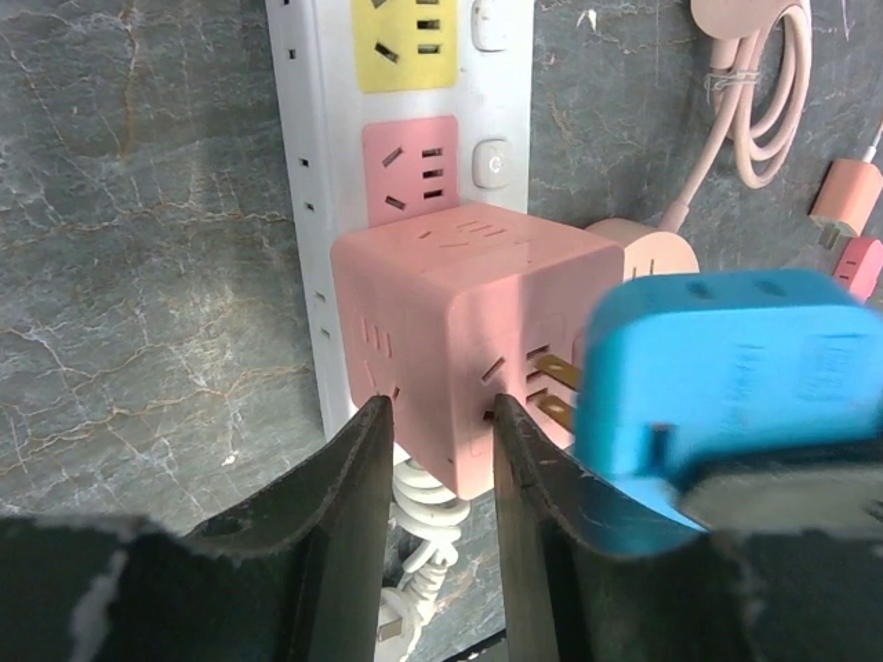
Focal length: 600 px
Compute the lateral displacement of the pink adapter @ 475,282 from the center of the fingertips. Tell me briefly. About 0.8cm to the right, I think.
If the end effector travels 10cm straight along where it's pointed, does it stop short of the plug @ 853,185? yes
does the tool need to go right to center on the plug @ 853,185 yes
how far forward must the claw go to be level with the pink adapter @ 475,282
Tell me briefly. It's 1.4cm.
